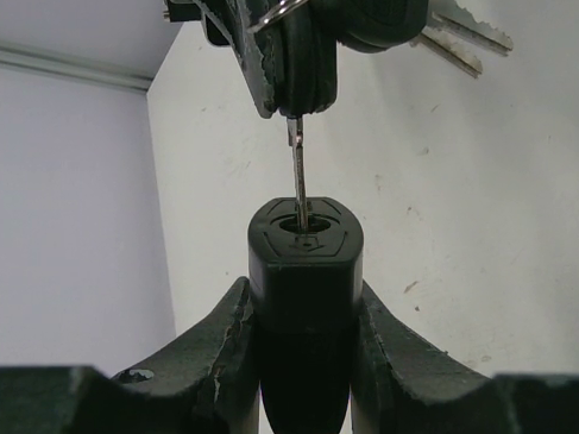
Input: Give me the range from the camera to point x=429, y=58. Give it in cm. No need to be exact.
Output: 33 cm or so.
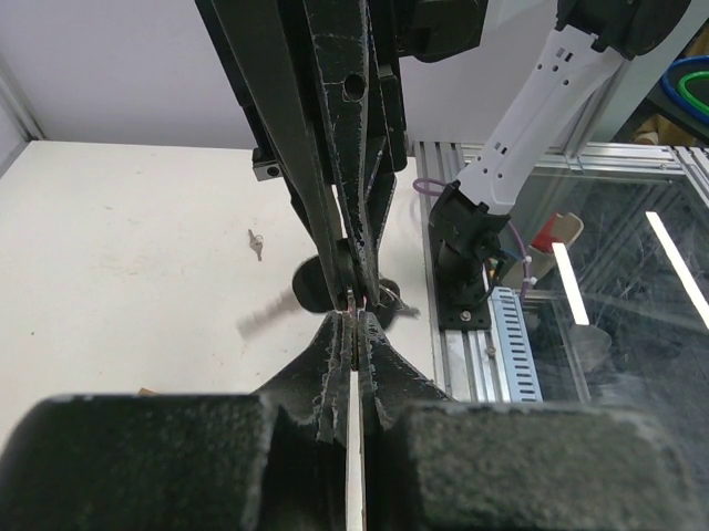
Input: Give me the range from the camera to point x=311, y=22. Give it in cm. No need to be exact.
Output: 14 cm or so.
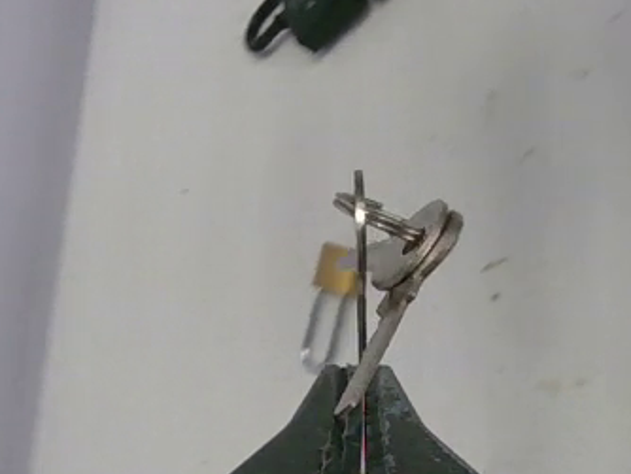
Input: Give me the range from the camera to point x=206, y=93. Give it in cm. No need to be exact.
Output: 58 cm or so.
